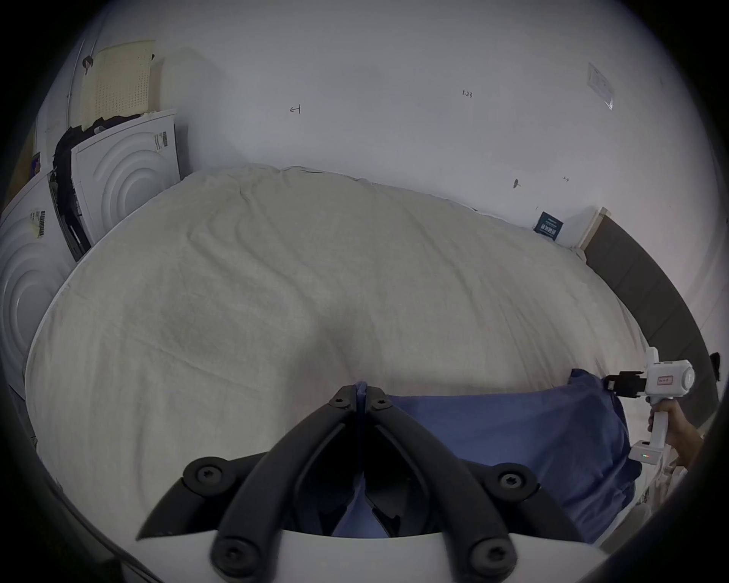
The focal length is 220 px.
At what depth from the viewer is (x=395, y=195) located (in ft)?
2.21

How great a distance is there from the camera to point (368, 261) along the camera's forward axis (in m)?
0.37

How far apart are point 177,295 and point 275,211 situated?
292mm

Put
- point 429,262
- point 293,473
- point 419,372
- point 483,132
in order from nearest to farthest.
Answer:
1. point 293,473
2. point 419,372
3. point 429,262
4. point 483,132

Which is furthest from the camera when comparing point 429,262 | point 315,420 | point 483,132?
point 483,132

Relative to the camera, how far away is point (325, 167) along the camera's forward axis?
79.6cm

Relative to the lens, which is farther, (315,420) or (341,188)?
(341,188)

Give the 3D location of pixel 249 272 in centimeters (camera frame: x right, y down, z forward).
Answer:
(-17.6, -3.1, 30.0)

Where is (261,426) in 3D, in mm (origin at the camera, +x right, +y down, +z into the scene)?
(-100, 130, 168)

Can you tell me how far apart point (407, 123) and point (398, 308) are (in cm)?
75.3

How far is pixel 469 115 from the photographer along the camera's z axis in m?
0.58

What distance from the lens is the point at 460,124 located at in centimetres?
61.1

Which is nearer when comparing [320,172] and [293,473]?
[293,473]

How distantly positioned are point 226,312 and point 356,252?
0.23 metres

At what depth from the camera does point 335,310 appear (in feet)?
0.92

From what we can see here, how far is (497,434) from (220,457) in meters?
0.29

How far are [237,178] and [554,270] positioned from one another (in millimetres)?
1116

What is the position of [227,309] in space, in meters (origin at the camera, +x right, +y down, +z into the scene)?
(-0.181, 0.022, 0.249)

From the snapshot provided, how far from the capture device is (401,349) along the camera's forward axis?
0.26m

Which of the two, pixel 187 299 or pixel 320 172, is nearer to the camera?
pixel 187 299

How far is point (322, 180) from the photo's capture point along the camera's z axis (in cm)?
66.3

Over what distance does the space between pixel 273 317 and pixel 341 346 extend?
0.09m

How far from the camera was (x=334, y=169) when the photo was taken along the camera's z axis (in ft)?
2.62
